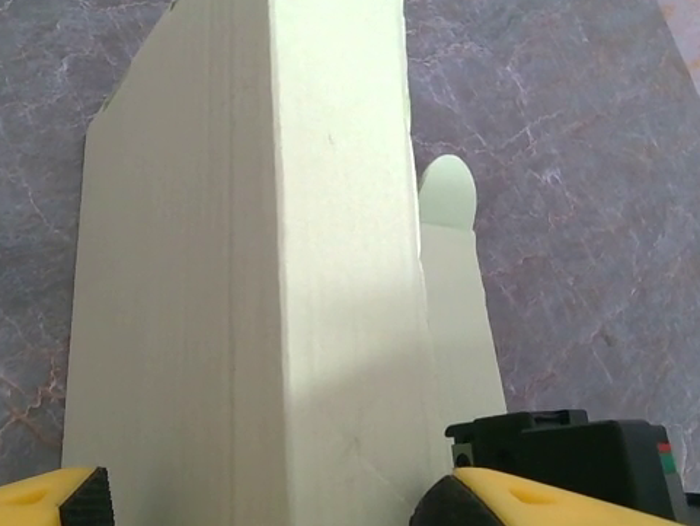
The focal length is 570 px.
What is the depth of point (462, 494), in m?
0.081
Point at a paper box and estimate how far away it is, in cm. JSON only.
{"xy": [246, 296], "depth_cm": 8.7}
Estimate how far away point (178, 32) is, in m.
0.126
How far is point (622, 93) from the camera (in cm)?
45.5
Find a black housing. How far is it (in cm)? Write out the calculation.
Pixel: (566, 449)
Edge pixels: (464, 422), (679, 475)
Size in pixels = sqrt((679 - 464)**2 + (475 - 422)**2) = 221 px
Physical size ~ 4.7 cm
Distance = focal length * physical size / size in pixels = 570 * 4.7 / 221 = 12.1 cm
